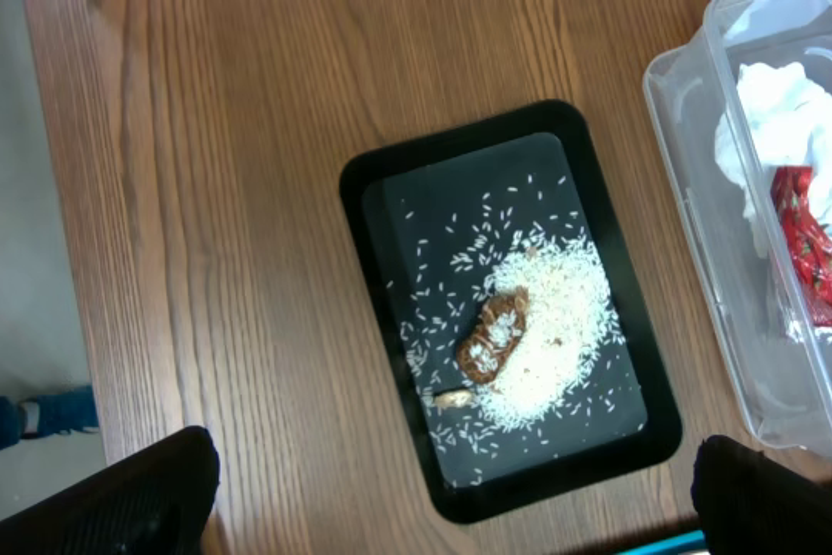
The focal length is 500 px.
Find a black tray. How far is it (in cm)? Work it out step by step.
Position in the image: (416, 182)
Edge pixels: (455, 129), (564, 491)
Size in the image = √((564 - 455)² + (491 - 129)²) = 378 px
True size ≈ 28.7 cm
Depth = focal length × true size / size in the image = 500 × 28.7 / 378 = 38.0 cm
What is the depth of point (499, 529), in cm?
38.5
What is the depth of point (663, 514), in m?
0.388
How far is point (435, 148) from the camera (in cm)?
38.8
